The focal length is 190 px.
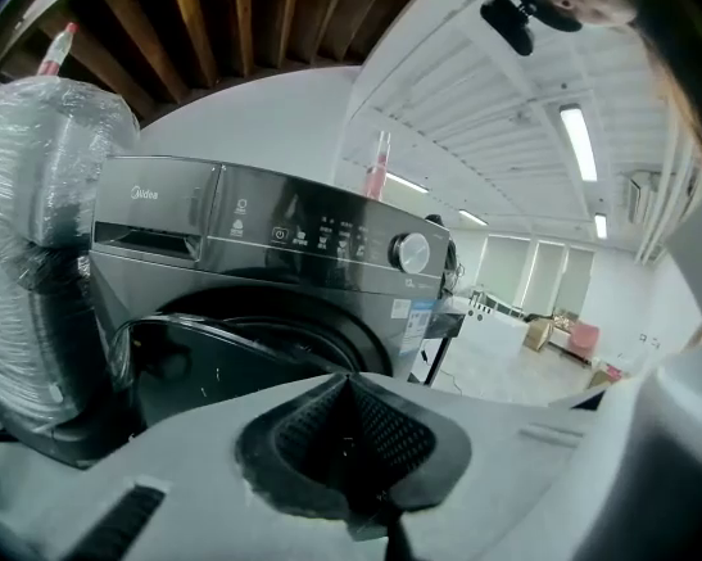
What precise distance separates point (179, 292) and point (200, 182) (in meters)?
0.138

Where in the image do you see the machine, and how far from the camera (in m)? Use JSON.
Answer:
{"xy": [295, 252], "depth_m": 0.237}

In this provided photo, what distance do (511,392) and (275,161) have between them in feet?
11.177

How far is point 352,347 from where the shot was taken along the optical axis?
31.7cm

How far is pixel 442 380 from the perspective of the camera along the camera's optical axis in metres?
1.823

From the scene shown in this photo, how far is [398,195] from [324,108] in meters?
4.023

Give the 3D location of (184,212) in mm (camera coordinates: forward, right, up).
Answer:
(181, -199, 81)

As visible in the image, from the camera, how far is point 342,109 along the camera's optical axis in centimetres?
144.0

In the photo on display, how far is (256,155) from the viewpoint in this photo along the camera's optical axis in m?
1.291

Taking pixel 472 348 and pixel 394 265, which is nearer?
pixel 394 265

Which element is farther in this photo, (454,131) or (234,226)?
(454,131)

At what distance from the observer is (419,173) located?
3711 millimetres

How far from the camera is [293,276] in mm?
244

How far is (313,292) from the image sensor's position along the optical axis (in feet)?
0.852

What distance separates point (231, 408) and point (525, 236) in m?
6.681

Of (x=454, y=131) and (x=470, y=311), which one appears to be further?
(x=470, y=311)

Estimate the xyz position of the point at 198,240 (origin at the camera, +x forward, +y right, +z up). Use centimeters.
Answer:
(19.4, -18.3, 4.8)

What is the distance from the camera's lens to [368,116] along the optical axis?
2234 millimetres
